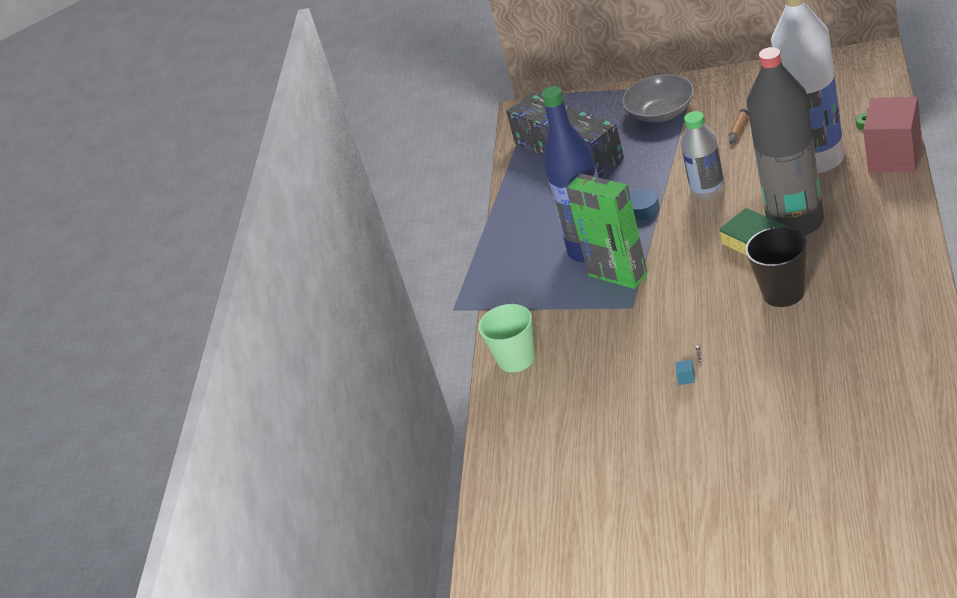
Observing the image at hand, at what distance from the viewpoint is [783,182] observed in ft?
8.544

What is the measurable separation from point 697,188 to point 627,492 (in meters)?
0.635

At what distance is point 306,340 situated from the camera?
2788 mm

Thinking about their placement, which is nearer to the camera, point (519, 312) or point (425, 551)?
point (519, 312)

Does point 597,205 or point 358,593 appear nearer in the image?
point 597,205

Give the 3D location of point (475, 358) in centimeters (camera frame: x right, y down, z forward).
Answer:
(-0.4, 9.0, 263.4)

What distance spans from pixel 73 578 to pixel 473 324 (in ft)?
3.430

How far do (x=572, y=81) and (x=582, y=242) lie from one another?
30.37 inches

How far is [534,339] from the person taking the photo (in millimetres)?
2635

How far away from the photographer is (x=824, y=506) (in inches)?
88.56

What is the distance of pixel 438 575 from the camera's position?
3.420 meters

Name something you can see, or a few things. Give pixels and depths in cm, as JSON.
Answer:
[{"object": "cube", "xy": [685, 372], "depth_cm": 246.9}, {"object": "cylinder", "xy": [644, 203], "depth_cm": 278.7}]

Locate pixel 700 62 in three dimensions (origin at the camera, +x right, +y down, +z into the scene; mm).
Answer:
(424, -452, 3316)

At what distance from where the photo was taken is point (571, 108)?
2951 mm

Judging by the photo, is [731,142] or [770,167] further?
[731,142]

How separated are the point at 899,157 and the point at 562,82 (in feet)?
2.773

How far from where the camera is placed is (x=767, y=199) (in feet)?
8.694

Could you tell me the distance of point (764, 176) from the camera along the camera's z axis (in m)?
2.621
